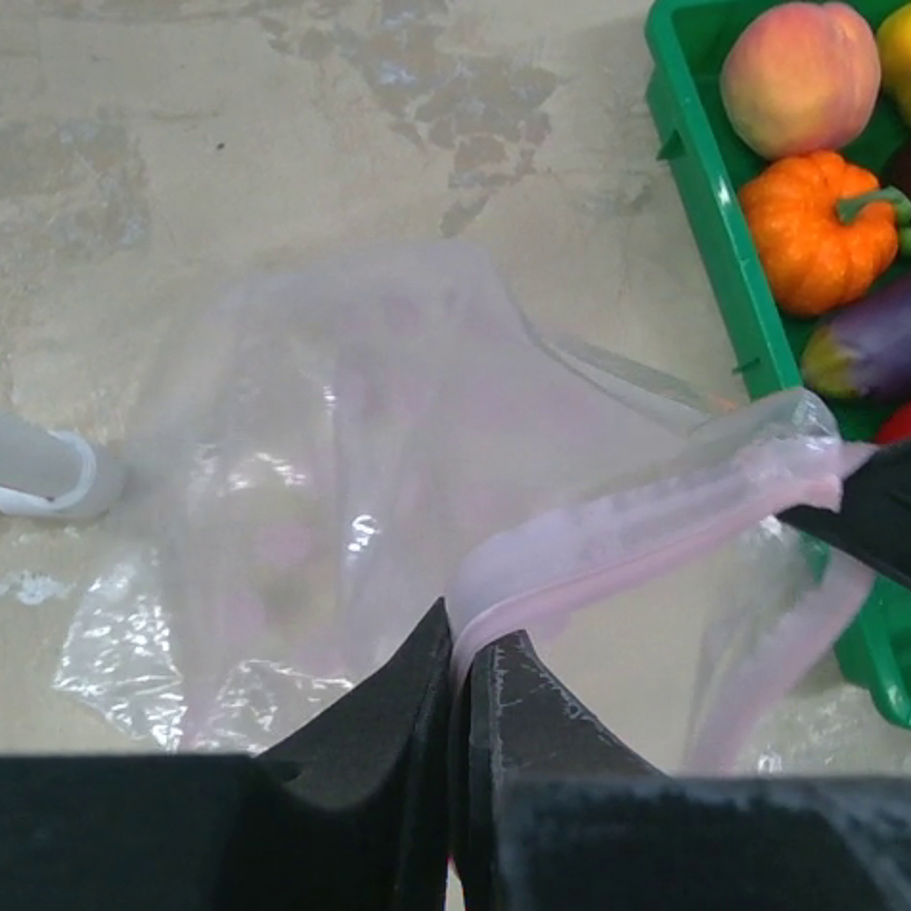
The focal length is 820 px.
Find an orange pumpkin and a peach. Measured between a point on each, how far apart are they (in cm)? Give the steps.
Orange pumpkin: pixel (831, 230), depth ≈ 40.0 cm
Peach: pixel (802, 58), depth ≈ 39.4 cm
Gap in the image plane ≈ 8.3 cm
Depth gap = 40.0 − 39.4 = 0.6 cm
Total distance = √(gap in the image plane² + depth gap²) = √(8.3² + 0.6²) = 8.3 cm
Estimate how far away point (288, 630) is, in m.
0.385
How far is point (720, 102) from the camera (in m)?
0.457
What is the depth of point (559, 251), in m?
0.441
